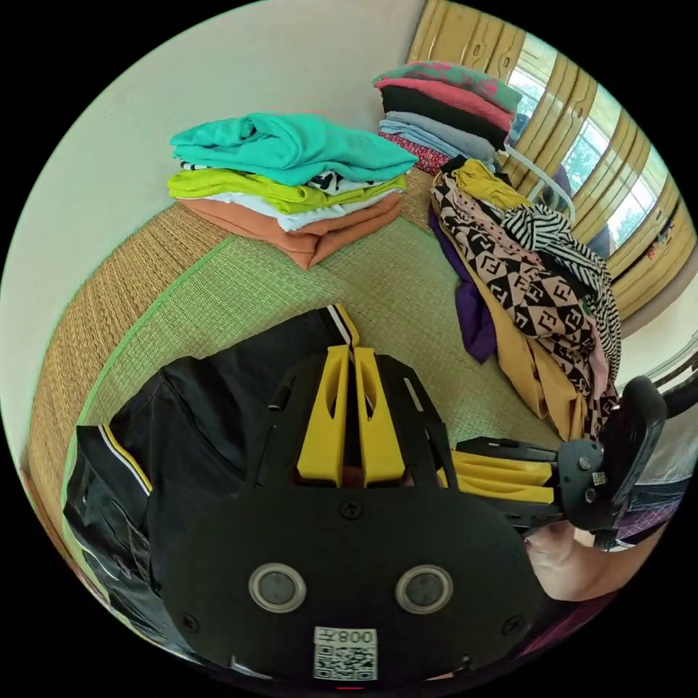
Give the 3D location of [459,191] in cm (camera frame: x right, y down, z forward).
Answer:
(18.6, -28.1, 25.2)

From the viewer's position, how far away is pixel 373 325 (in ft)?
0.74

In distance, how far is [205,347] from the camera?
18.5 cm

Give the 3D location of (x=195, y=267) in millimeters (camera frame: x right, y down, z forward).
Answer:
(-213, -120, 216)

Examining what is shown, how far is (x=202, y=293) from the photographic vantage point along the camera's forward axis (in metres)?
0.20

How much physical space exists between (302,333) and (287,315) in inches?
1.28

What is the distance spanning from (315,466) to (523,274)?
30.2cm

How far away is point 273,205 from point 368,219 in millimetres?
152

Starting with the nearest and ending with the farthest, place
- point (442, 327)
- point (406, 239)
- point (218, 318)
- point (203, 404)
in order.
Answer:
1. point (203, 404)
2. point (218, 318)
3. point (442, 327)
4. point (406, 239)

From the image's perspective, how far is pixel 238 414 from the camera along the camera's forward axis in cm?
16.5

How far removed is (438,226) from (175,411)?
47.4 centimetres

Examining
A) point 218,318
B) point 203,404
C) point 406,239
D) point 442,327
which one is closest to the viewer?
point 203,404

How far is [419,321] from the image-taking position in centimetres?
23.9

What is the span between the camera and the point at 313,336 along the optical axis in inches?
7.86

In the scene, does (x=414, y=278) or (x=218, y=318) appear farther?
(x=414, y=278)

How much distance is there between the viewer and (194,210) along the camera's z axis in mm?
240

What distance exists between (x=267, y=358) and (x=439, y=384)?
0.600 ft

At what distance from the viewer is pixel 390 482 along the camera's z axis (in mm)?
61

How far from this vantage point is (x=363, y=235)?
0.880ft

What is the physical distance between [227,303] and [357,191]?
0.21 m

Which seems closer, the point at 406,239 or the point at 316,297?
the point at 316,297

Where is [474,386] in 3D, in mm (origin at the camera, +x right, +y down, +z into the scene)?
(150, 37, 221)

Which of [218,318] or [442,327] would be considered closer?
[218,318]
